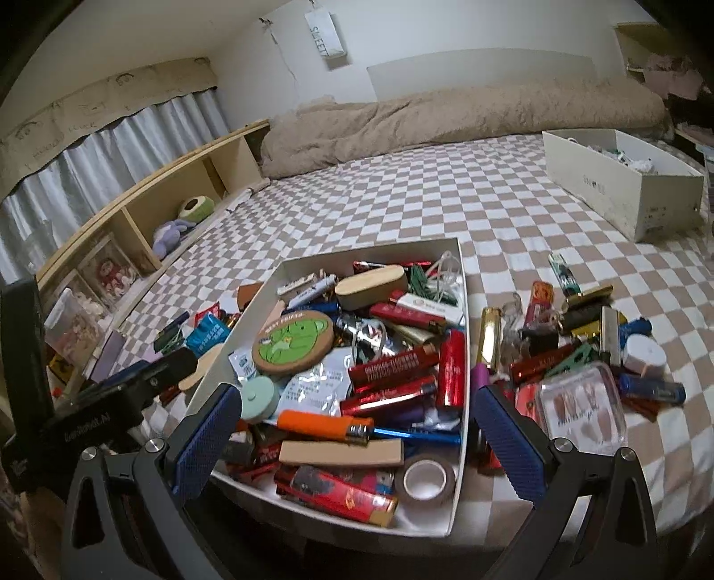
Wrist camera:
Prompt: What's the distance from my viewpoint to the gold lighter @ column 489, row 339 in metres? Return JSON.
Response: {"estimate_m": 0.243}

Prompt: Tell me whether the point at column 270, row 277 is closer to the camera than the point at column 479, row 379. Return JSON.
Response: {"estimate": false}

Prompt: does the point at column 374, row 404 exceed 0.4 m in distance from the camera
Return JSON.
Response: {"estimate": false}

